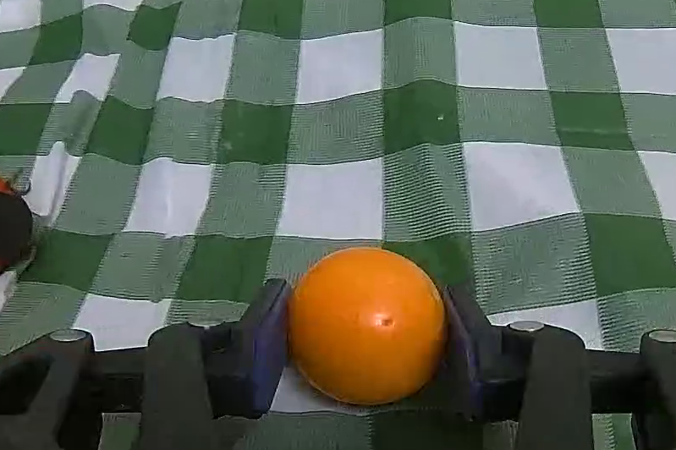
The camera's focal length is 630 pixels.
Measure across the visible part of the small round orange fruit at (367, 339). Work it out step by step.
Real size ≈ 3.3 cm
Endpoints: (367, 247), (367, 406)
Apparent size = 406 - 247 = 159 px
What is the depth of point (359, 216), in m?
0.20
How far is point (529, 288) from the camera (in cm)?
16.8
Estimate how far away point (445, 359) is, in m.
0.12
